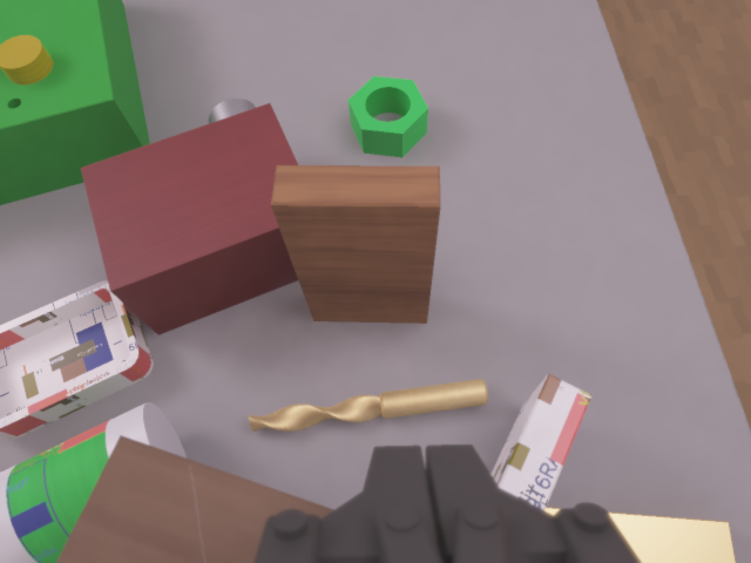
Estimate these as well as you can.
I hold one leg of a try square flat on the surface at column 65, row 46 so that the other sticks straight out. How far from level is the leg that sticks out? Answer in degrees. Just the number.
90
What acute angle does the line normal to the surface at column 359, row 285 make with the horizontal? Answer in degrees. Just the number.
0
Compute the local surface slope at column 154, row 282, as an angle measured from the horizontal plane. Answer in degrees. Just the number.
89
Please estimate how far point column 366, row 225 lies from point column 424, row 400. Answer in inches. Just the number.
3.6
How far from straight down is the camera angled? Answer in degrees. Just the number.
26
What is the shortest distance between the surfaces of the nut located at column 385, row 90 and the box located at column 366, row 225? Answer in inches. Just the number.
3.3
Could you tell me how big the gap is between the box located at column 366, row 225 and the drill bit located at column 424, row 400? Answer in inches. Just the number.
1.3
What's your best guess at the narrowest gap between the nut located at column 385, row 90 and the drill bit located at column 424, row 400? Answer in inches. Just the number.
5.2
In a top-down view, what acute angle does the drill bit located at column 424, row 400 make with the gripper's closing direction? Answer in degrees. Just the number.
6
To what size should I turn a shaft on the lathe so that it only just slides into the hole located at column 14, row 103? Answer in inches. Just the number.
0.3
